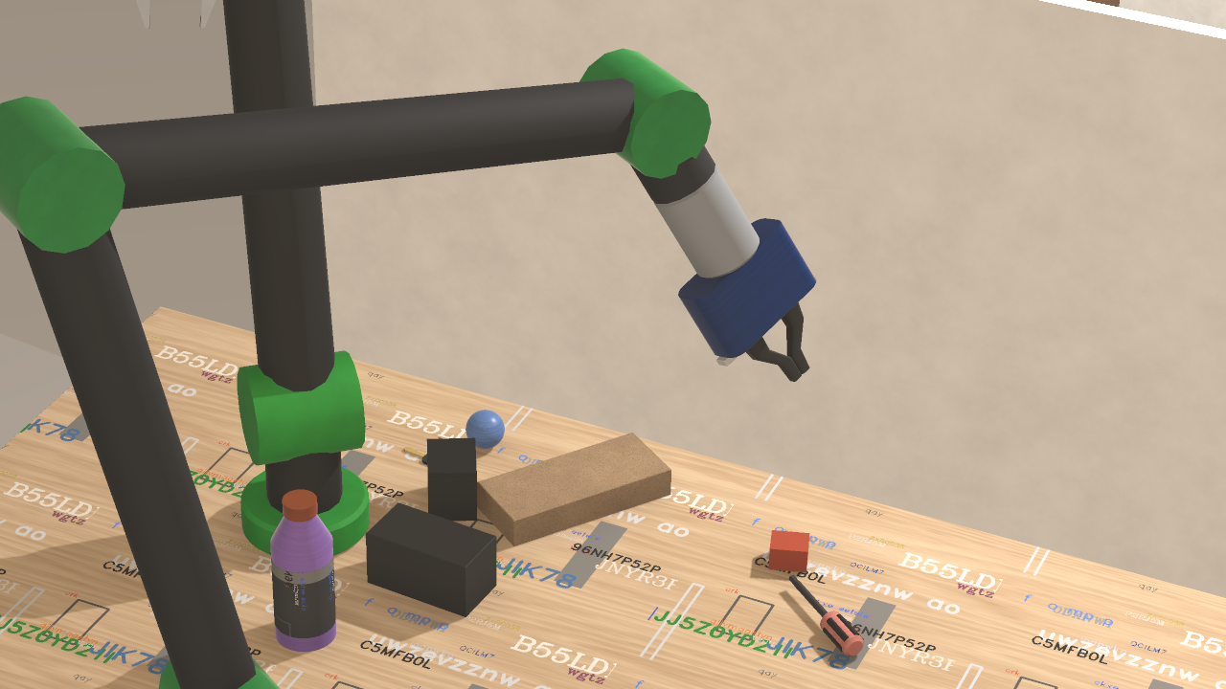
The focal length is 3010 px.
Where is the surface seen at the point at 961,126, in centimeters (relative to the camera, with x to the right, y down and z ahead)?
(35.0, -21.9, 302.1)

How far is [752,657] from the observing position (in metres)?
2.648

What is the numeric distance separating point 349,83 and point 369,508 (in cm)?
69.0

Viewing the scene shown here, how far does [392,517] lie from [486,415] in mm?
210

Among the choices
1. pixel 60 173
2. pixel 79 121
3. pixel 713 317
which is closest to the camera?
pixel 60 173

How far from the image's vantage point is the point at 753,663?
2641 millimetres

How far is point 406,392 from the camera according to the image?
299.1cm

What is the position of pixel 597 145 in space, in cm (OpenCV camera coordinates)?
(-1.2, -15.6, 235.5)

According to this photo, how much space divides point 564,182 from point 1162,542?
2.446 feet

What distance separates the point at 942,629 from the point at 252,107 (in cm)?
76.5

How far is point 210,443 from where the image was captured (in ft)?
9.549

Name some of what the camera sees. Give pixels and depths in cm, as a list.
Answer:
- block [452,478]: 278.5 cm
- box [573,488]: 280.7 cm

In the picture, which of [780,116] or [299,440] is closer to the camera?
[299,440]

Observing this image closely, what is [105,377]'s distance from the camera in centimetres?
209.2

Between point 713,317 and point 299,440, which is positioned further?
point 299,440

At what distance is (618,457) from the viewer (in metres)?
2.850

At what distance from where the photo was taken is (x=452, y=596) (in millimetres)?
2683

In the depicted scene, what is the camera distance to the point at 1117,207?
299.1 centimetres
